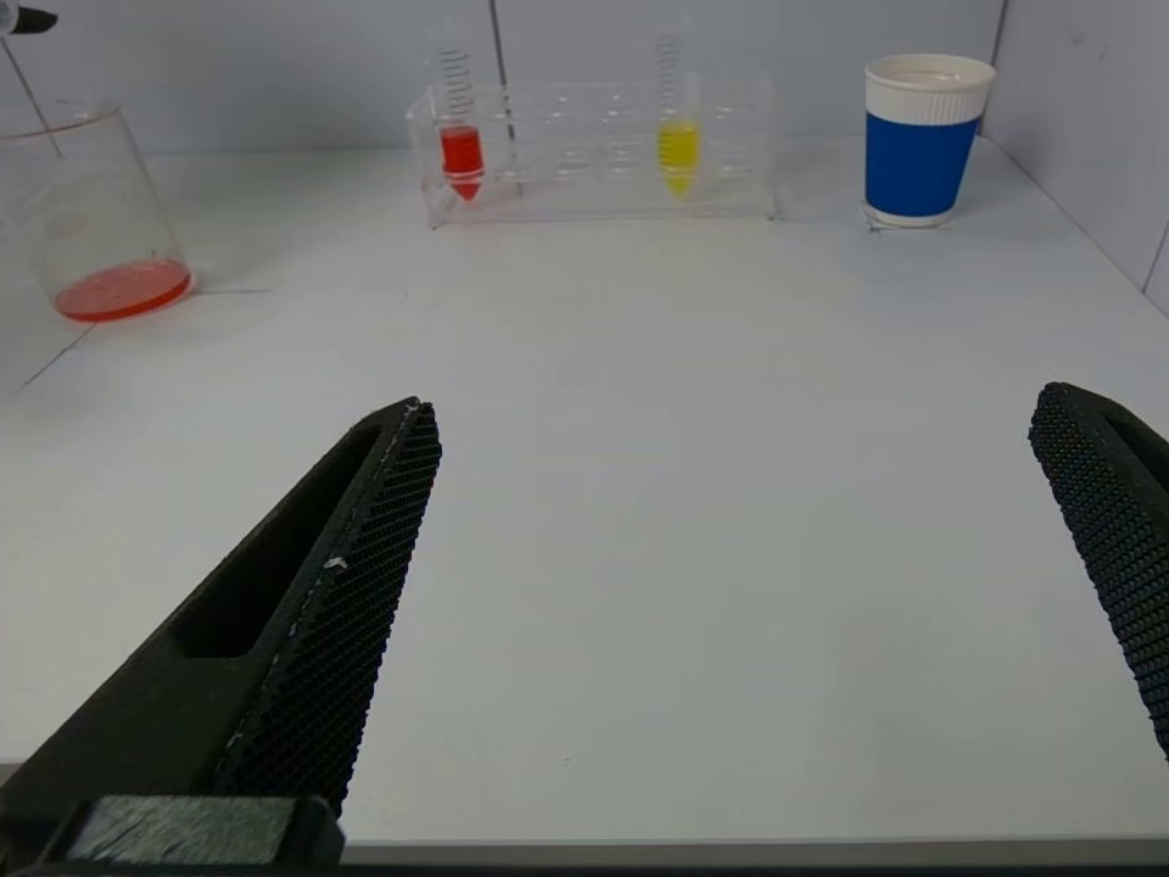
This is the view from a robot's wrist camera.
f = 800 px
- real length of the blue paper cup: 4 in.
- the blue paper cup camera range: 18 in.
